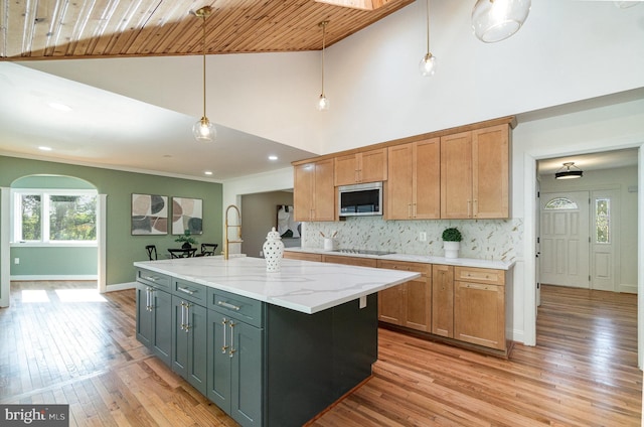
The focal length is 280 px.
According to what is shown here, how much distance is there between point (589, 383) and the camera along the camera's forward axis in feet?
7.59

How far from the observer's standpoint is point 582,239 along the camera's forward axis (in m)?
5.71

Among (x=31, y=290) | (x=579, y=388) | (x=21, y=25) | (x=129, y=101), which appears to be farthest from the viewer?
(x=31, y=290)

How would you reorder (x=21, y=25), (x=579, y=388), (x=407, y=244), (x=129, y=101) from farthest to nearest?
(x=407, y=244)
(x=129, y=101)
(x=579, y=388)
(x=21, y=25)

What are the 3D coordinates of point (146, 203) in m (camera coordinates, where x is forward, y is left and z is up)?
(6.20, 3.90, 0.21)

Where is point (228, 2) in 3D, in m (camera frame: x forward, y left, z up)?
(2.29, 0.76, 1.73)

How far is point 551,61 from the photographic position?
275 centimetres

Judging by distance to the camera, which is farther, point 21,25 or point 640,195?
point 640,195

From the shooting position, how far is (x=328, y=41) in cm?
454

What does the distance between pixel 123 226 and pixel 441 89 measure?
642cm

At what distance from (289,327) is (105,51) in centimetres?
274

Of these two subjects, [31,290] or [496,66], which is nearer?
[496,66]

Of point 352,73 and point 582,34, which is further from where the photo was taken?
point 352,73

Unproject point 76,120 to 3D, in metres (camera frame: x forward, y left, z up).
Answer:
(3.21, 2.82, 1.07)

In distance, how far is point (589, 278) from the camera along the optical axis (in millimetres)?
5613

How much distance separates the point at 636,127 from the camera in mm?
2584

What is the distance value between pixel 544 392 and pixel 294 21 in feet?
14.1

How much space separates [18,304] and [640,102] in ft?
28.0

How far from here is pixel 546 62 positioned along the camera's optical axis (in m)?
2.78

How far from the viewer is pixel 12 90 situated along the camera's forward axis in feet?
8.12

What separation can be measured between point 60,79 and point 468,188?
405cm

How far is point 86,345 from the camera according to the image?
304cm

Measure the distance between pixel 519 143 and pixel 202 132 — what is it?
3374 millimetres
